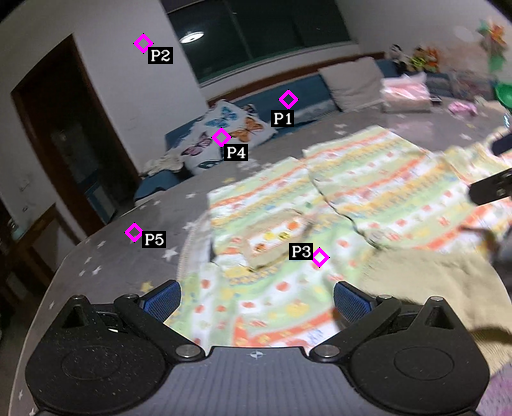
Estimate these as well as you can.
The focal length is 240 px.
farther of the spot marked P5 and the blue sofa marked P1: the blue sofa marked P1
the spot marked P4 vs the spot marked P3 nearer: the spot marked P3
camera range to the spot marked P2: 4.3 ft
